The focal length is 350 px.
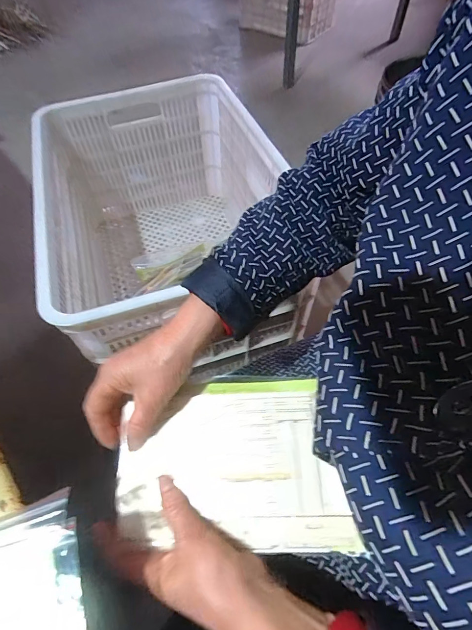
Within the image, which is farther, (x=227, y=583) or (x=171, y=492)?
(x=171, y=492)

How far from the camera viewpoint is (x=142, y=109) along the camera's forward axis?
31.12 inches

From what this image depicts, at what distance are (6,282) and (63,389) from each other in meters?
0.639

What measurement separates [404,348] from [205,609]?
225 mm

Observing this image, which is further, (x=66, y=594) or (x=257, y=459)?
(x=257, y=459)

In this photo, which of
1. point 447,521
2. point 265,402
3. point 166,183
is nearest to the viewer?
point 447,521

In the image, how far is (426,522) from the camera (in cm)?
14.2

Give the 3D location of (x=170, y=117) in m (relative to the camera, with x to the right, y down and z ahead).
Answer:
(-0.155, -0.463, 0.832)

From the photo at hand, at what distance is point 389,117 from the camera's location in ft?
0.903

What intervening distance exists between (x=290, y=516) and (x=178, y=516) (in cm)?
9.2

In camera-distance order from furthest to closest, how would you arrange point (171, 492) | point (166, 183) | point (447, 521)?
point (166, 183), point (171, 492), point (447, 521)

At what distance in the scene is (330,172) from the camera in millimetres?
335

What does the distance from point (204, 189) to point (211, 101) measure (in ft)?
0.777

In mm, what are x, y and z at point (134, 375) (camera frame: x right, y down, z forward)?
(-88, 52, 302)

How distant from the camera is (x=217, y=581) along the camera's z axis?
9.70 inches

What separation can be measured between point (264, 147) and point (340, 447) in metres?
0.617

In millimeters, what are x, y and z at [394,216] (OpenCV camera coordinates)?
(93, -58, 212)

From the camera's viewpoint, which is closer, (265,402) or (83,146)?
(265,402)

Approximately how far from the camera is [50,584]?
0.206m

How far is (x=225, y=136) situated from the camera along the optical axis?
83.6 centimetres

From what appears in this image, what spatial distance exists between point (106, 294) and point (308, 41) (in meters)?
2.275

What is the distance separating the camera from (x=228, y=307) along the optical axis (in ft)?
1.016

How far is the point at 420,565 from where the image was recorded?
5.40 inches
